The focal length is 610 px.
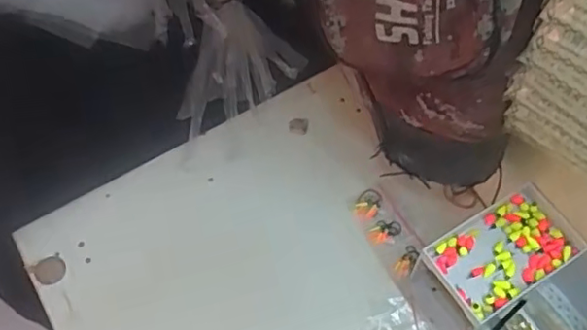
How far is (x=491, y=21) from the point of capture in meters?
0.423

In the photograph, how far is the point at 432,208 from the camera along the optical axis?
736 mm

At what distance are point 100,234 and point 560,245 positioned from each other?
0.510 metres

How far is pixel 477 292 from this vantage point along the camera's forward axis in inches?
23.55

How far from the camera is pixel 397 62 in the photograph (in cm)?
49.7

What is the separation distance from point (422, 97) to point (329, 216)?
23.7 centimetres

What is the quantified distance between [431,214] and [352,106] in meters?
0.179

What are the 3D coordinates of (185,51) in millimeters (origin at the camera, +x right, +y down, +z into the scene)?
(-148, -155, 833)

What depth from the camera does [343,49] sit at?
0.494 meters

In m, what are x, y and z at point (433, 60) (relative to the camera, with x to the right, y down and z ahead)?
(0.109, -0.081, 0.472)

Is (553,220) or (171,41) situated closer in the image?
(553,220)

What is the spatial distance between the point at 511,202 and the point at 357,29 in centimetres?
28.6

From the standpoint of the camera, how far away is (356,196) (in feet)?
2.419

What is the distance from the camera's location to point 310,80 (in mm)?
811

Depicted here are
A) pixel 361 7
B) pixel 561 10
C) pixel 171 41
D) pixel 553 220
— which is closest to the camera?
pixel 561 10

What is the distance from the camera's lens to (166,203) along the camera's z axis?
74.3 cm

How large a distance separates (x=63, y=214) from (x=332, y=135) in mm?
346

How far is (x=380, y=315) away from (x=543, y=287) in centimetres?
18.7

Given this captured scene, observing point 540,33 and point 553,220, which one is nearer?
point 540,33

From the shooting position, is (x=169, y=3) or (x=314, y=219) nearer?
(x=314, y=219)

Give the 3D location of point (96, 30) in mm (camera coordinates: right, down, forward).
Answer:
(-276, -189, 855)

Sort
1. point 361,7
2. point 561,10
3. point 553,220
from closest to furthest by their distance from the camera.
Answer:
point 561,10 < point 361,7 < point 553,220

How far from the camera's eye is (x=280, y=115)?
79.6 cm
